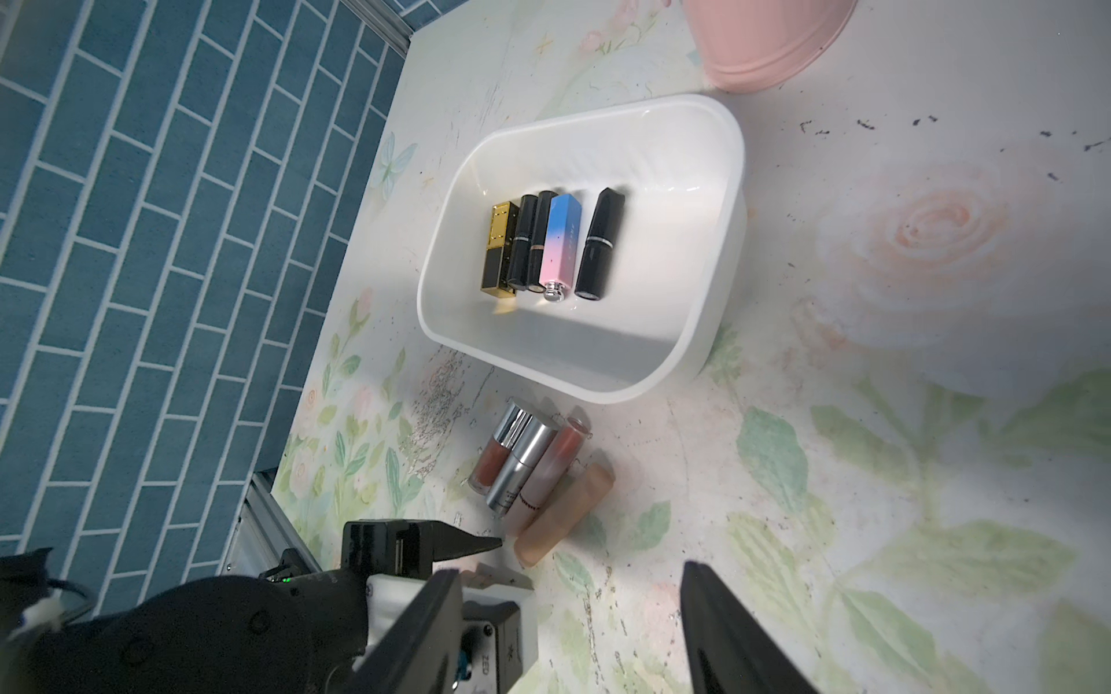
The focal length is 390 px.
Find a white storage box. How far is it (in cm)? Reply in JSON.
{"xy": [661, 270], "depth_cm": 27.6}
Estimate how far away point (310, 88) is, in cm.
60.1
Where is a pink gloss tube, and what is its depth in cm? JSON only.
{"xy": [556, 463], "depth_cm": 27.6}
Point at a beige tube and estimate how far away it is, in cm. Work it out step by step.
Location: (565, 510)
Endpoints: (518, 561), (610, 465)
Size in pixels = sqrt((610 - 518)**2 + (561 - 465)**2) = 133 px
True size ~ 9.2 cm
Distance = focal length * true size / size in pixels = 390 * 9.2 / 133 = 27.0 cm
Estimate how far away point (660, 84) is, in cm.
31.1
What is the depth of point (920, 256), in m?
0.193
